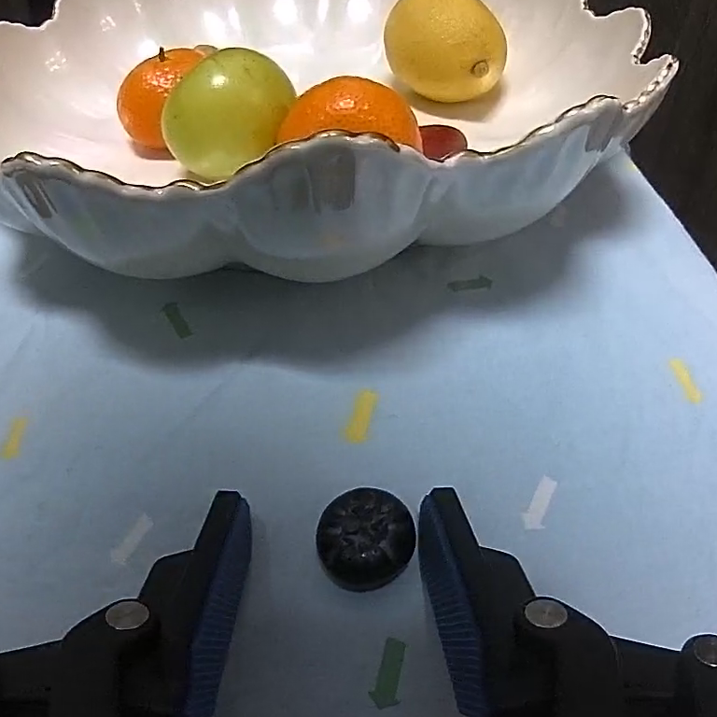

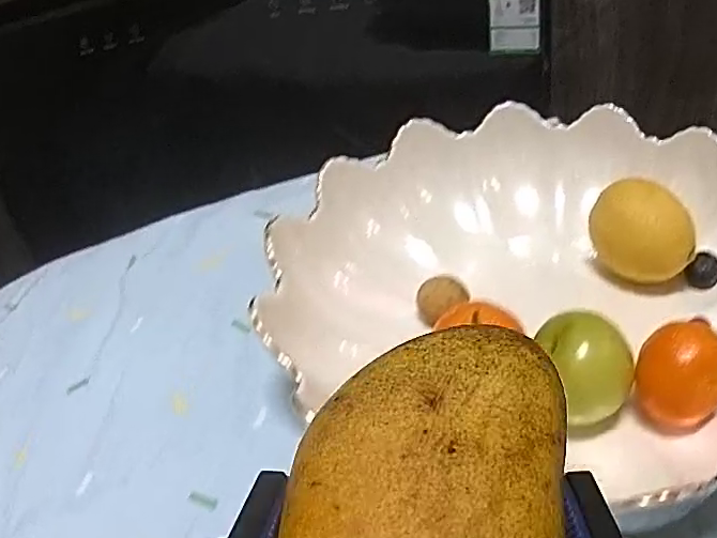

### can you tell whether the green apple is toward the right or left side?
Right.

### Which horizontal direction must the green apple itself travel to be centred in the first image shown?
Right.

